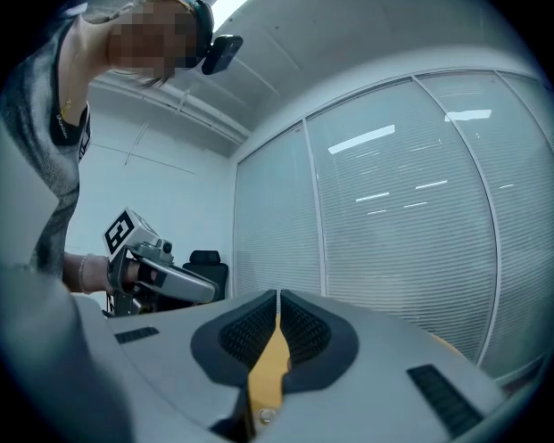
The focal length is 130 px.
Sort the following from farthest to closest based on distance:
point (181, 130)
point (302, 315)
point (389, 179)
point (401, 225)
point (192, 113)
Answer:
point (181, 130), point (192, 113), point (389, 179), point (401, 225), point (302, 315)

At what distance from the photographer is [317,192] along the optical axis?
948 mm

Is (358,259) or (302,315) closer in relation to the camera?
(302,315)

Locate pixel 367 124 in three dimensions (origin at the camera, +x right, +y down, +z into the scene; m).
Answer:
(0.651, -0.708, 0.743)

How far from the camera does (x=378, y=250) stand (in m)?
0.645

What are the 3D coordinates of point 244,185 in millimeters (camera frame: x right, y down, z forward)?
(-389, -433, 1578)

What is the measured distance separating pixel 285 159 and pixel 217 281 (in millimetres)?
1467

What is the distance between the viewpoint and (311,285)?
87.3 centimetres

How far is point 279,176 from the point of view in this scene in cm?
122.9

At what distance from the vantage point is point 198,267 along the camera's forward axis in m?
1.343

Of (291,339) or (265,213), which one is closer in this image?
(291,339)

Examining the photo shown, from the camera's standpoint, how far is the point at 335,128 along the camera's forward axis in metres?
0.907

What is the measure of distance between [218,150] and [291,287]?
214.4 centimetres

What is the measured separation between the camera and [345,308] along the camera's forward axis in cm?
7.1

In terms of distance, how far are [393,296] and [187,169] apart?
7.661ft

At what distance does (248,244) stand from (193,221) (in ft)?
2.523

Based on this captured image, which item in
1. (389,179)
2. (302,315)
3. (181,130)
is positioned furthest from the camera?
(181,130)

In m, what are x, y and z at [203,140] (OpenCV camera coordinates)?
(-1.118, -1.245, 1.735)

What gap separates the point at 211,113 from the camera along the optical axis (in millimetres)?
1288

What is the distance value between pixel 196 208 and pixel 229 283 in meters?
1.016

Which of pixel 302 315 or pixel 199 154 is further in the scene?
pixel 199 154

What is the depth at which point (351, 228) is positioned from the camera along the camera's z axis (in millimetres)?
769

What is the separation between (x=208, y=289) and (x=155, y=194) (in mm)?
1733
